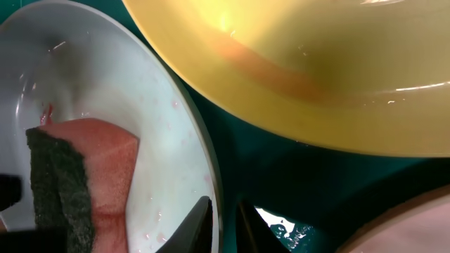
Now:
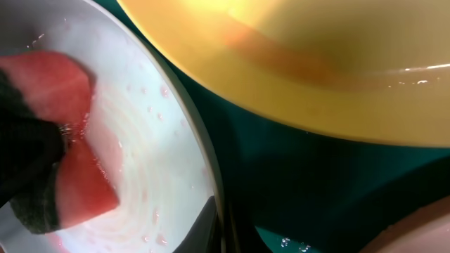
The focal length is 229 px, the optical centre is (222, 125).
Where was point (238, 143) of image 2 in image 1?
[237, 150]
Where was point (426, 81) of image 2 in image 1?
[394, 101]
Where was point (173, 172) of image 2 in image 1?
[177, 174]
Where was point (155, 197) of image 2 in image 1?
[160, 196]
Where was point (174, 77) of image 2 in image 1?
[181, 89]
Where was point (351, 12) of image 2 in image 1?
[335, 42]
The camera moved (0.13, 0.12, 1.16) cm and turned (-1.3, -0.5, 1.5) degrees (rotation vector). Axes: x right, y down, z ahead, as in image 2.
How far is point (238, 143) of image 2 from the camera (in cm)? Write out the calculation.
In image 1: (237, 150)
Lens distortion: small
Corrected for the turn = (237, 150) rotated by (1.3, 0.5, -1.5) degrees = (240, 144)
Shift in x = 240 - 238 = 2 px, too small to triangulate
Depth by eye ≈ 9.3 cm
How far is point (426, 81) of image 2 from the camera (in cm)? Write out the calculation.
In image 1: (394, 101)
Lens distortion: small
Corrected for the turn = (394, 101) rotated by (1.3, 0.5, -1.5) degrees = (397, 91)
Shift in x = 397 - 426 = -29 px
Pixels from centre = 397 - 222 = 175 px
Depth = (focal length · move right - pixels from centre · move ahead) / shift = (229 · 0.13 - 175 · 1.16) / (-29) = (29.77 - 203) / (-29) = -173.23 / (-29) = 6.0 cm
